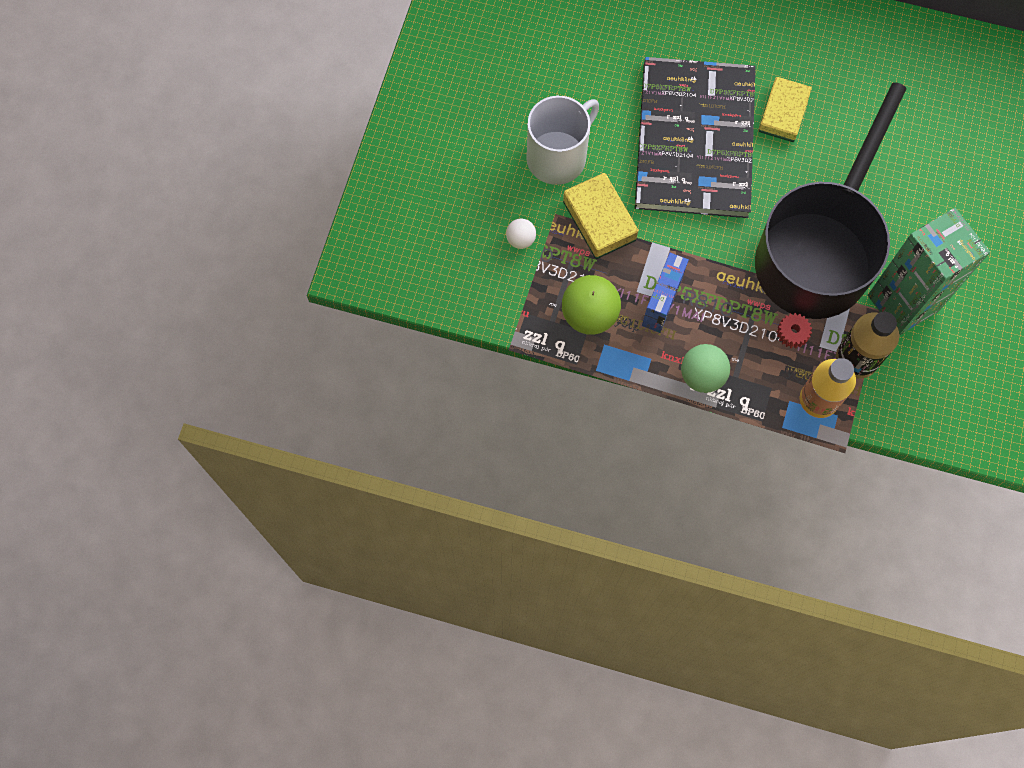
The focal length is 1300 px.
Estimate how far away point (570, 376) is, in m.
2.55
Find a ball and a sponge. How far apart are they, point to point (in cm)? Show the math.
Ball: pixel (705, 368), depth: about 175.3 cm
Sponge: pixel (600, 215), depth: about 185.6 cm
Offset across the image: about 25.7 cm
Depth offset = 185.6 - 175.3 = 10.3 cm
Total distance = sqrt(offset across the image^2 + depth offset^2) = sqrt(25.7^2 + 10.3^2) = 27.7 cm
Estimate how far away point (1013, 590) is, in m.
2.42
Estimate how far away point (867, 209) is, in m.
1.81
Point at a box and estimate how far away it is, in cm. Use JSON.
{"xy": [928, 270], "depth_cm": 166.7}
